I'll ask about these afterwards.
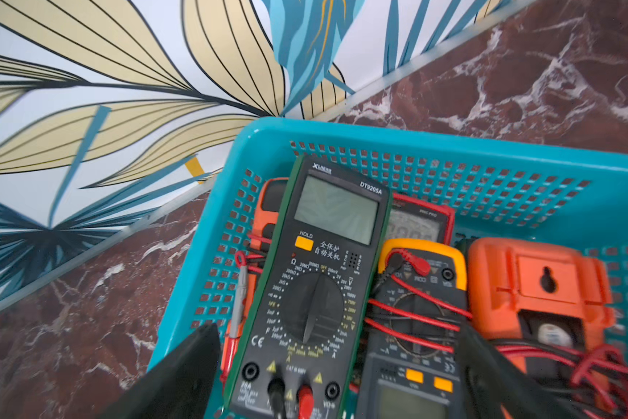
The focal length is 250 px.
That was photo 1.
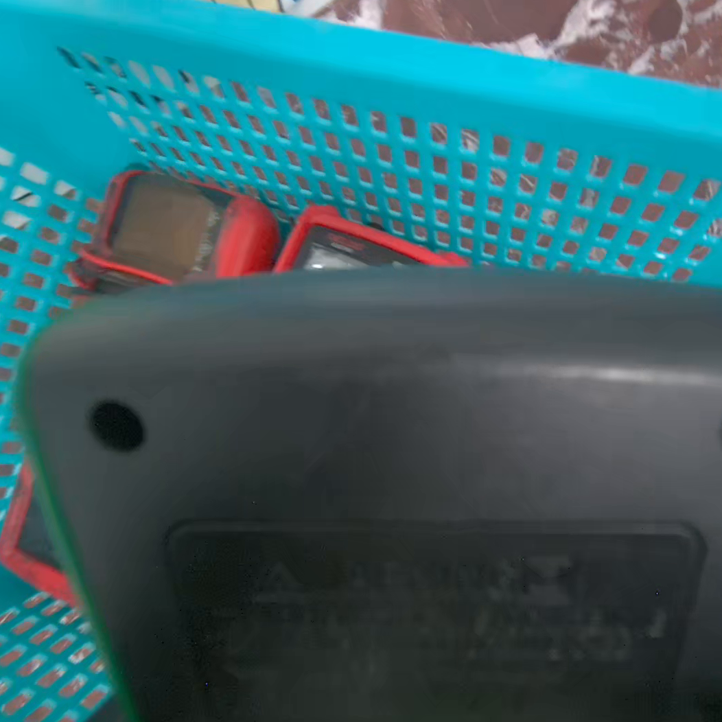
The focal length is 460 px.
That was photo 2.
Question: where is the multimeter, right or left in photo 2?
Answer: left

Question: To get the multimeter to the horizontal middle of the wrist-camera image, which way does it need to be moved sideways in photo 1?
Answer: left

